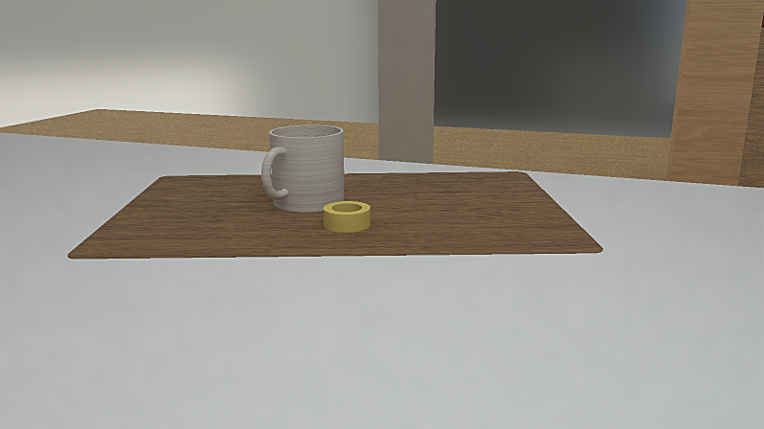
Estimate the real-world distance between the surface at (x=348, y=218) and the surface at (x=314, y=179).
~86 mm

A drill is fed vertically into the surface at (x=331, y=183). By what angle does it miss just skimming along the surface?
~1°

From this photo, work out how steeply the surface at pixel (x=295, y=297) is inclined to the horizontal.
~0°

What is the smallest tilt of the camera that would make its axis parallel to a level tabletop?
~17°

